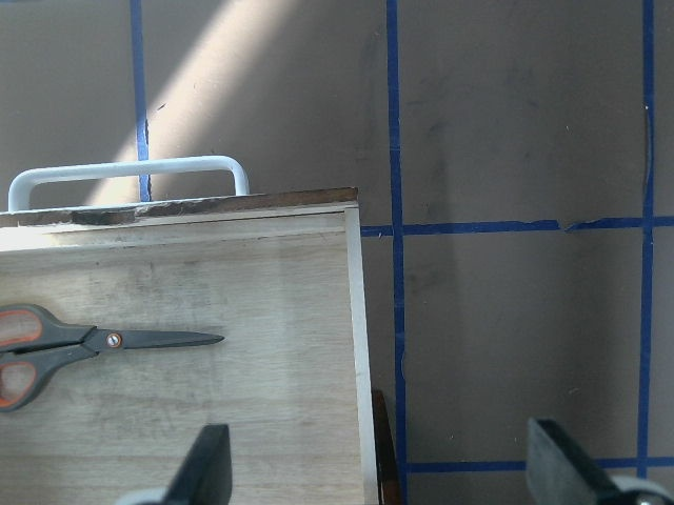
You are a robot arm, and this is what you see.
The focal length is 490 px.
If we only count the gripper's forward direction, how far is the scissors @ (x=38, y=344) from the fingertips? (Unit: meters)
About 0.191 m, forward only.

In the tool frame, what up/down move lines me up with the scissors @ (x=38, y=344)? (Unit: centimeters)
For the arm to point straight at the scissors @ (x=38, y=344), its up/down shift in the gripper's frame is 2.8 cm down.

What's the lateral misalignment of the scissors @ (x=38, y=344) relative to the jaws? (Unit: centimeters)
About 23.3 cm left.

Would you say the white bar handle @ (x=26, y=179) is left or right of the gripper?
Left, as far as I can tell.

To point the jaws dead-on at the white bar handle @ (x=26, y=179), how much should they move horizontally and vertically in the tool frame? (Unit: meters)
The gripper should go 0.227 m left and 0.091 m up.

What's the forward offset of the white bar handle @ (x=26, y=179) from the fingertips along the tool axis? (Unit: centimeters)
18.0 cm ahead.

